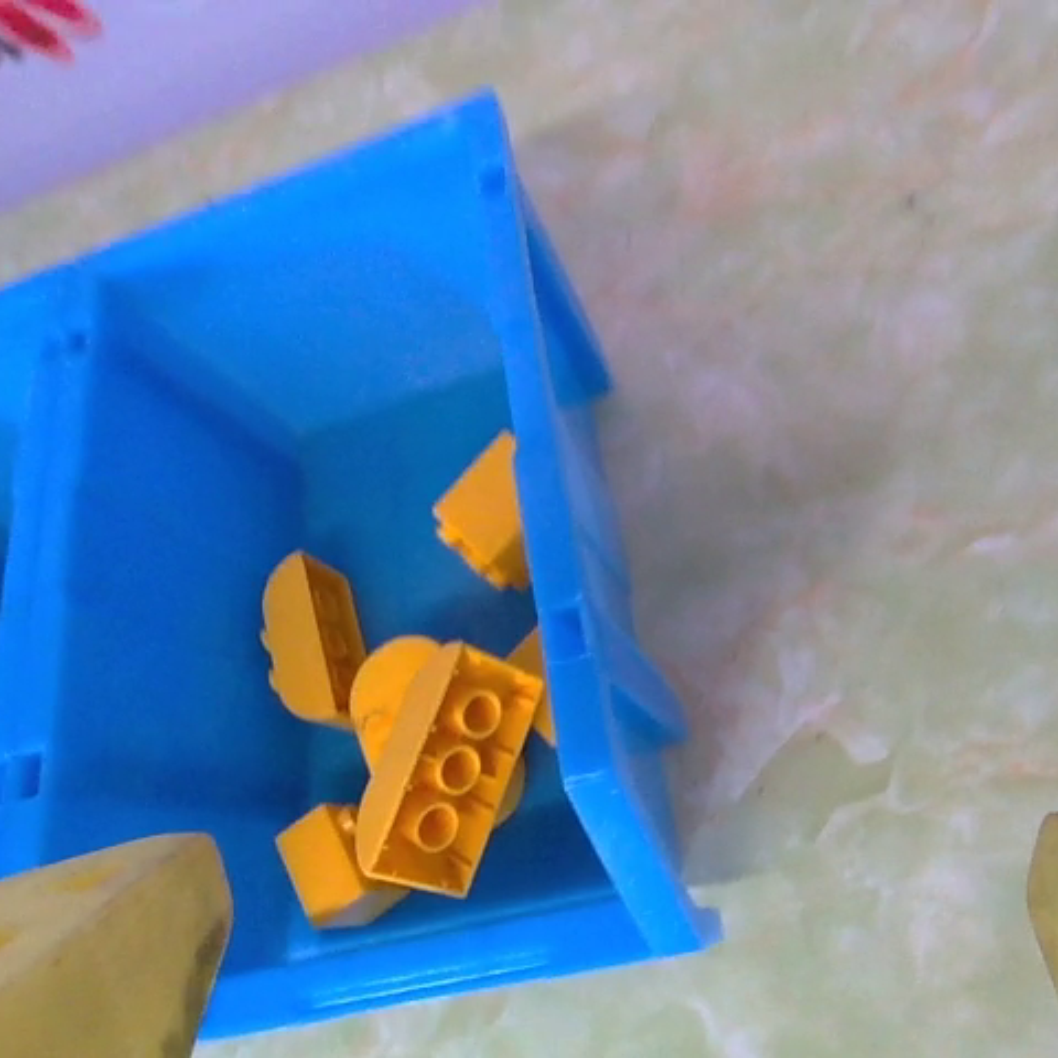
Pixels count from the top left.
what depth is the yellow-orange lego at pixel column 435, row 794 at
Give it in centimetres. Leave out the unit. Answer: 23.5
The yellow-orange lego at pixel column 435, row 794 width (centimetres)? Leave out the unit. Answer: 3.7
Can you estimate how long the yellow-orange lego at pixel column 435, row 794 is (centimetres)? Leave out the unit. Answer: 6.4
